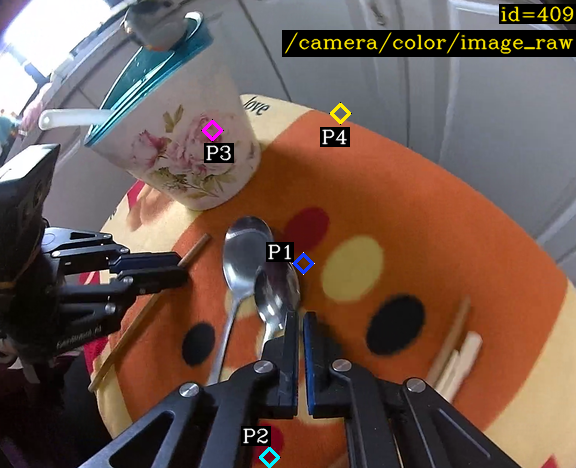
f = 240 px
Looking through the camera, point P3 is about fourteen centimetres away.
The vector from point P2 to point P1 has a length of twelve centimetres.
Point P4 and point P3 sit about fifty-eight centimetres from each other.
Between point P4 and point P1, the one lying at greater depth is point P4.
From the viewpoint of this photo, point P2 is nine centimetres away.
